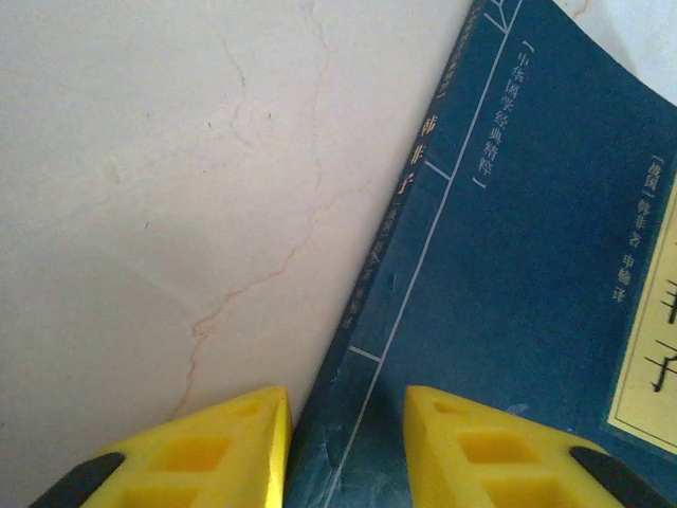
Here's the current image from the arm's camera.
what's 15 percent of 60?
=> 15 percent of 60 is 9.
Say whether the cover at pixel x=508, y=265 is located less than 8 centimetres from the camera that shot this. (Y/N)
=> N
For this image, determine the depth of the point at x=60, y=114.
=> 7.7 centimetres
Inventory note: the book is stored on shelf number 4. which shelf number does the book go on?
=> The book goes on shelf number 4.
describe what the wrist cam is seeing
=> A dark blue paperback with Chinese text lies at an angle on a pale, veined surface, running out of frame on the right. Two yellow gripper fingers with dark parts at their outer sides reach in from the bottom edge.
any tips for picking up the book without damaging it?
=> Grip it gently by the spine edge and keep it closed so the soft cover and pages don't bend.
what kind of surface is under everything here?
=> A pale, glossy surface with thin pinkish-brown veins, like marble or tile.
For this image, is the camera closer to the point at x=121, y=213 or not, when compared with the point at x=593, y=362? (Y/N)
=> Y
